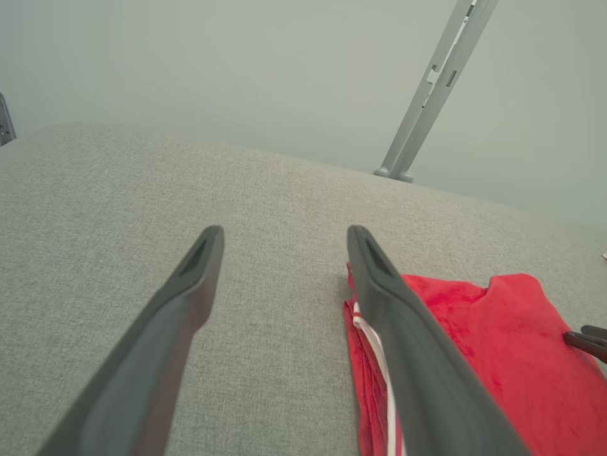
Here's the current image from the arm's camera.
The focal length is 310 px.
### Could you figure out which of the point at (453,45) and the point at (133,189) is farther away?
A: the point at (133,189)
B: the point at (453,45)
B: the point at (453,45)

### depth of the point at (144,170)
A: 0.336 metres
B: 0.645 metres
A: 0.336 metres

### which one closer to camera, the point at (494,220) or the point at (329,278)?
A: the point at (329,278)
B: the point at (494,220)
A: the point at (329,278)

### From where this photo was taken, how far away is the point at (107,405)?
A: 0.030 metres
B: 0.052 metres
B: 0.052 metres

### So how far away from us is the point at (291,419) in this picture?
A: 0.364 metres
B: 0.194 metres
B: 0.194 metres

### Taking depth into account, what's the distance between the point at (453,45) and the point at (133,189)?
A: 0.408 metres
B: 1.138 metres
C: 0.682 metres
C: 0.682 metres

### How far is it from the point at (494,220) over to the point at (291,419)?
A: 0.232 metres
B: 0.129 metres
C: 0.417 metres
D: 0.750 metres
C: 0.417 metres

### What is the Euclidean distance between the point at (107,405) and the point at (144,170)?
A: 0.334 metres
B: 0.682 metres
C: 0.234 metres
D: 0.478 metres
A: 0.334 metres

